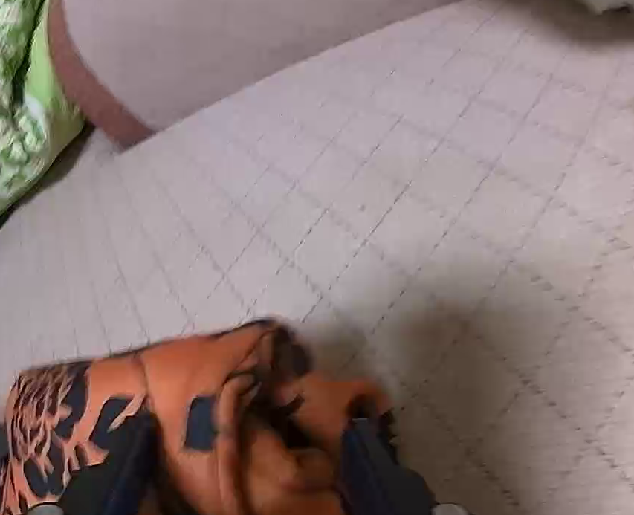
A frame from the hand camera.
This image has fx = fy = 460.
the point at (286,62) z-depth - 34.9 centimetres
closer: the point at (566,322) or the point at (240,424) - the point at (240,424)
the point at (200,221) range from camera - 29.9 centimetres
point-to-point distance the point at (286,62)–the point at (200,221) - 15.5 centimetres
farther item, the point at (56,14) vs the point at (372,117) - the point at (56,14)
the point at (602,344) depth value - 14.1 centimetres
